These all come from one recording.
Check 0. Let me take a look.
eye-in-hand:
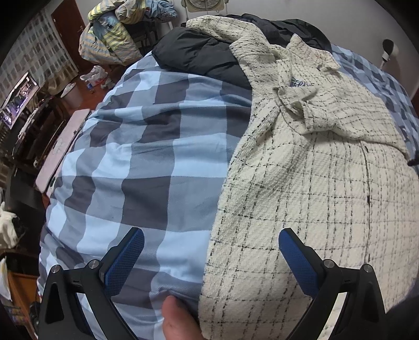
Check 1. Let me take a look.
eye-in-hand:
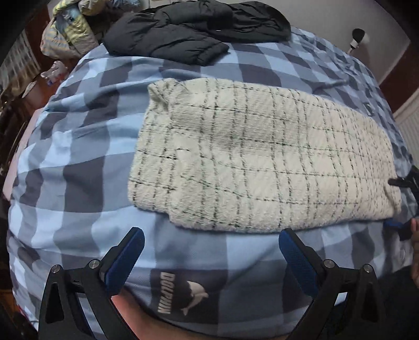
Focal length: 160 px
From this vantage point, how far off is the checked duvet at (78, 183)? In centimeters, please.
15.2
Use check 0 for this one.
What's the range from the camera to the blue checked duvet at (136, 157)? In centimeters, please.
21.9
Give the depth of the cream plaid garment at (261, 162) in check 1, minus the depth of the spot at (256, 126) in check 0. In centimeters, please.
-2.9
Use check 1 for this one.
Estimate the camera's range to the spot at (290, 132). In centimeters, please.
16.7
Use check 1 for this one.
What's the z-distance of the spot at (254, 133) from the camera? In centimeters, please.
16.4
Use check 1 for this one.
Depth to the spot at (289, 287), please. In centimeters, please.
13.6
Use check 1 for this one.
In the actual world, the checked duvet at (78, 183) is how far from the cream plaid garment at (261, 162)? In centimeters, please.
22.5
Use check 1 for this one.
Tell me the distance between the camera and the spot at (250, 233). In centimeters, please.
15.4
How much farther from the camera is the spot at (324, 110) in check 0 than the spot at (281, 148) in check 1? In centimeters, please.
3.1
